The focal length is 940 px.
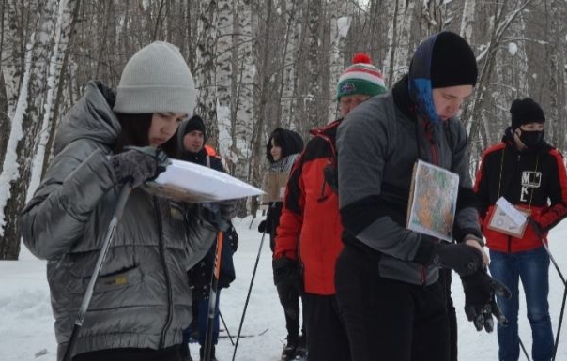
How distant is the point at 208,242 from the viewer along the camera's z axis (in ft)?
10.8

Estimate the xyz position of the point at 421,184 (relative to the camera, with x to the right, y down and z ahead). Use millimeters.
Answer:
(520, 14, 3539)

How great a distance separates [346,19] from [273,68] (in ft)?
20.2

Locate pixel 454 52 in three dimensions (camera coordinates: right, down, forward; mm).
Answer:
(649, -485, 3545)

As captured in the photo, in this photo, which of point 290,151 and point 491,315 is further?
point 290,151

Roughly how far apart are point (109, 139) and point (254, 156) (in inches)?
713

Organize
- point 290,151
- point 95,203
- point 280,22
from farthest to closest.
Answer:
point 280,22
point 290,151
point 95,203

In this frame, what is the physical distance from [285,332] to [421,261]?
6.86m

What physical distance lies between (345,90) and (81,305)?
7.64 feet

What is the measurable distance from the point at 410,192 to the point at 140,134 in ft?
3.41

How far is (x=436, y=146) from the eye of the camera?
371cm

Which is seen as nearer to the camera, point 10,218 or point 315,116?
point 10,218

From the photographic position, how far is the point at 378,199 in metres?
3.49

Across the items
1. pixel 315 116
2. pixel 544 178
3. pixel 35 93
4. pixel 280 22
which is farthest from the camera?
pixel 280 22

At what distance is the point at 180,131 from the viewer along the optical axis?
3382 mm

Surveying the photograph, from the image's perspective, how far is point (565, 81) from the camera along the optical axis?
2740 cm

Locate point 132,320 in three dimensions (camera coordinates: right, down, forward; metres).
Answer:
(-0.46, 0.43, 2.95)

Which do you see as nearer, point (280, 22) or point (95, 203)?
point (95, 203)

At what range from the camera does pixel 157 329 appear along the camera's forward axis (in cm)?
298

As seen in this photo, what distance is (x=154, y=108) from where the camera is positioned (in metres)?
3.08

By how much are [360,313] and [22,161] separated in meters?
10.7

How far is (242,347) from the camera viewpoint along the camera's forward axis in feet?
30.2

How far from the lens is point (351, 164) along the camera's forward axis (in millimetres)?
3501
